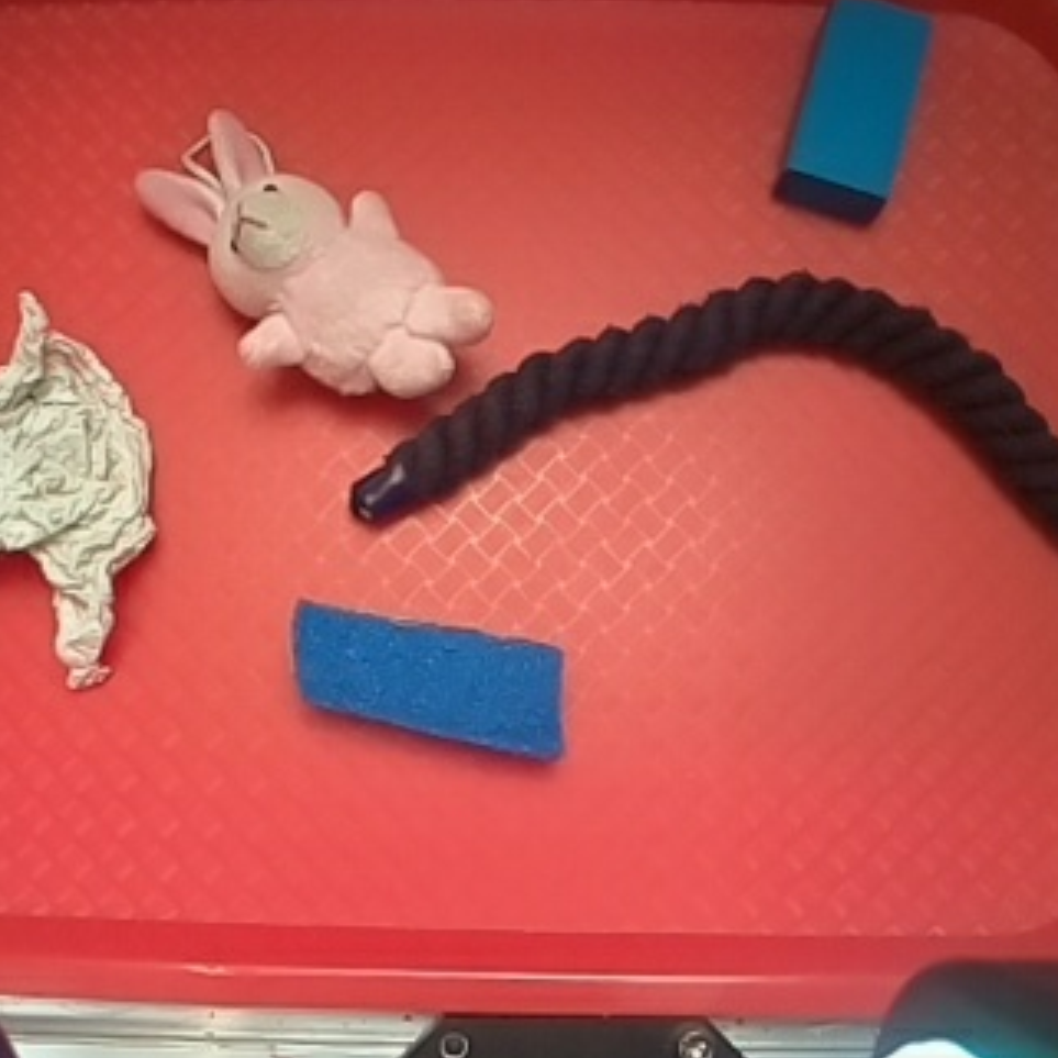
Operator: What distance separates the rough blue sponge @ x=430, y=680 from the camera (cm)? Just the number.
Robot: 27.0
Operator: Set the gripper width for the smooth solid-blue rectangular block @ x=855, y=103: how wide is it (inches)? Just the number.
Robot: 1.2
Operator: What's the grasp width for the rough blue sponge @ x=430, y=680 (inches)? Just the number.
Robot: 1.1
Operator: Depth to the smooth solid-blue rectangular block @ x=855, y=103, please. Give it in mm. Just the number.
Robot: 293
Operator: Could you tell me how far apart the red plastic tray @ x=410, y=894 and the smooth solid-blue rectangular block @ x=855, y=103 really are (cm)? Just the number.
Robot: 24.8
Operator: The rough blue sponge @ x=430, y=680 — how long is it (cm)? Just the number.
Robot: 6.7
